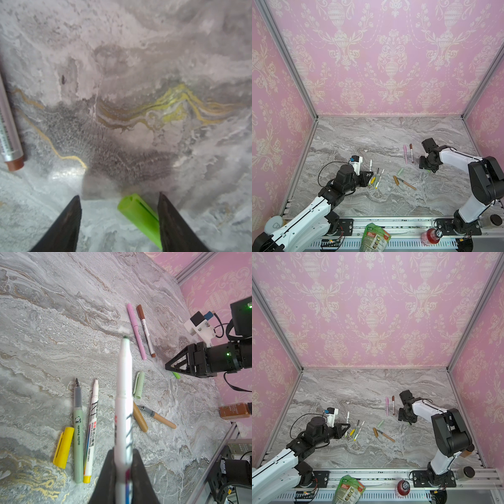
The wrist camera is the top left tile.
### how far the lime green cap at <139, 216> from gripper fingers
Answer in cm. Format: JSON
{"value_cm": 1.6}

